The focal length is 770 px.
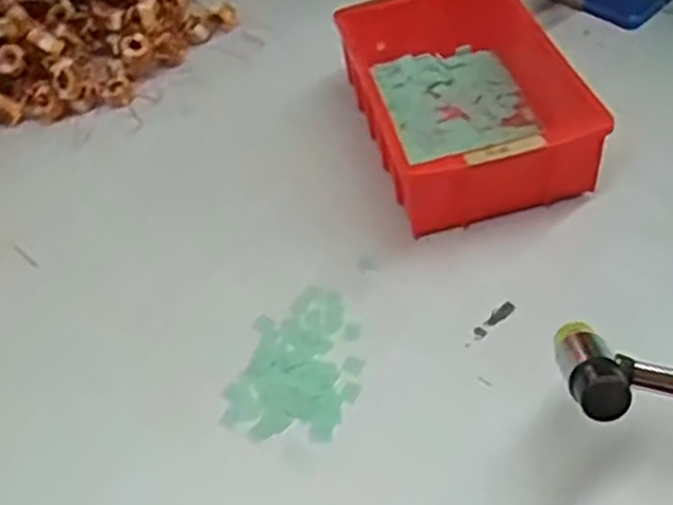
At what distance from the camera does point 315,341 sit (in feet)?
1.48

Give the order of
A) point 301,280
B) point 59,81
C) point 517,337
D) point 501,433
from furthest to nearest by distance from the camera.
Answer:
point 59,81 → point 301,280 → point 517,337 → point 501,433

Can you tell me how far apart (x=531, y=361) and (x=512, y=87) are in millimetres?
240

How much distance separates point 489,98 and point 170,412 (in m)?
0.32

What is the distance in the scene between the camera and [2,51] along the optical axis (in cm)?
61.1

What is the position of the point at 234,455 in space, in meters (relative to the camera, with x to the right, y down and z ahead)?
(-0.054, 0.108, 0.405)

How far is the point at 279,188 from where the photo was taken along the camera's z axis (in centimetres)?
54.8

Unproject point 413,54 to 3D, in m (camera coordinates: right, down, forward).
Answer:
(0.062, -0.156, 0.617)

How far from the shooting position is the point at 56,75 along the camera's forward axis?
62.0 centimetres

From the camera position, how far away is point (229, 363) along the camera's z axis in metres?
0.45

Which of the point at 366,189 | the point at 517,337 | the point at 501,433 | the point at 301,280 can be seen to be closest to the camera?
the point at 501,433

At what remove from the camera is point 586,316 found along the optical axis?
443 mm

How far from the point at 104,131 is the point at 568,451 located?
42.0cm

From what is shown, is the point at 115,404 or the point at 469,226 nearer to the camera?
the point at 115,404

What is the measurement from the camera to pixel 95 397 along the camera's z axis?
1.465 ft

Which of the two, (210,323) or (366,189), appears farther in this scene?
(366,189)

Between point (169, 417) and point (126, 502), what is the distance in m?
0.05

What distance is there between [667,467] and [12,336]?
38.6cm

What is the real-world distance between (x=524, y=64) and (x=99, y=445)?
14.98 inches

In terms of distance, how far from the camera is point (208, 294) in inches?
19.41

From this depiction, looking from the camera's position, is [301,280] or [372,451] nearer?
[372,451]

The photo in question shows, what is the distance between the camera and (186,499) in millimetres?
389

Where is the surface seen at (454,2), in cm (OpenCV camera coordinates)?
(8.7, -18.1, 56.9)
